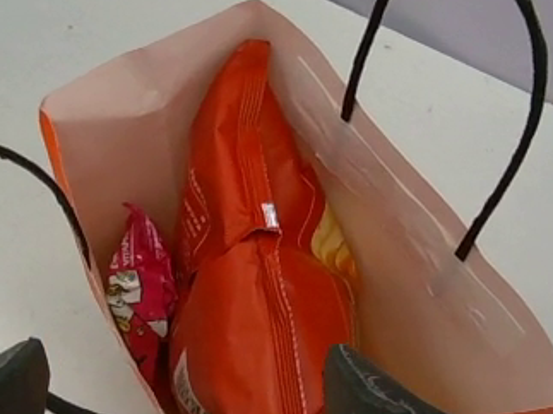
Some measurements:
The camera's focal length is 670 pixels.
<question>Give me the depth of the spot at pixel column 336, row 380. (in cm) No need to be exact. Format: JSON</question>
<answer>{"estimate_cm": 14}</answer>
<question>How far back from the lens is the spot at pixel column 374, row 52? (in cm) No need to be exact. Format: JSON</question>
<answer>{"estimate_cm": 66}</answer>
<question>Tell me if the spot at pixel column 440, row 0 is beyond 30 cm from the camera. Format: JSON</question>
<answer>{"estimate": true}</answer>
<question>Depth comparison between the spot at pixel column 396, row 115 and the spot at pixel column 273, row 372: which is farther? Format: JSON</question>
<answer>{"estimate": "spot at pixel column 396, row 115"}</answer>
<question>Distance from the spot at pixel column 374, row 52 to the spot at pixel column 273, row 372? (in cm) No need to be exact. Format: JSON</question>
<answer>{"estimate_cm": 49}</answer>
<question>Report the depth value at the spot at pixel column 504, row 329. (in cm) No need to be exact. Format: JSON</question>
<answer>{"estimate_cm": 24}</answer>
